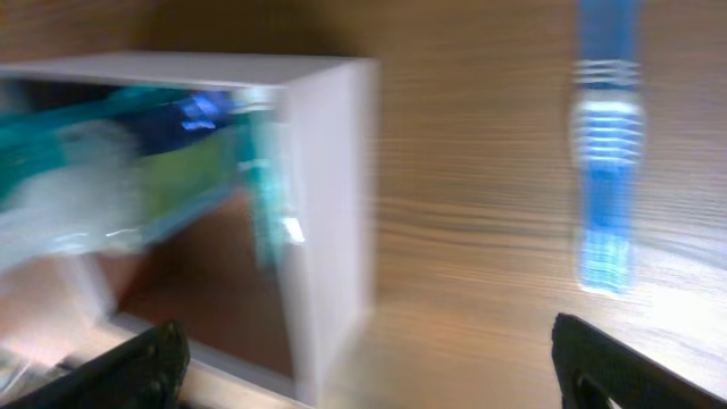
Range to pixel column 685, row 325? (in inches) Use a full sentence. The range from the camera to pixel column 685, row 325 is 8.1 inches.
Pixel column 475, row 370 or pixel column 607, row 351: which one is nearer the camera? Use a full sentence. Of pixel column 475, row 370 and pixel column 607, row 351, the camera is closer to pixel column 607, row 351.
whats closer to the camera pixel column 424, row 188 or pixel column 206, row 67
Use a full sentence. Between pixel column 424, row 188 and pixel column 206, row 67, the one more in the foreground is pixel column 206, row 67.
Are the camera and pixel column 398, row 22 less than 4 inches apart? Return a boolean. False
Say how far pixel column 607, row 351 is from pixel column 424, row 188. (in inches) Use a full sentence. Between pixel column 607, row 351 and pixel column 424, row 188, the distance is 6.4 inches.
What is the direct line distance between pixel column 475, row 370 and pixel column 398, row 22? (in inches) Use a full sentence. The direct distance between pixel column 475, row 370 and pixel column 398, row 22 works out to 9.8 inches.
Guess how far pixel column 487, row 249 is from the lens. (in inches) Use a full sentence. Looking through the camera, pixel column 487, row 249 is about 9.1 inches away.
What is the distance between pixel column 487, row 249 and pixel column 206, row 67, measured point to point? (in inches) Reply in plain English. Straight-line distance, pixel column 487, row 249 to pixel column 206, row 67: 7.6 inches.
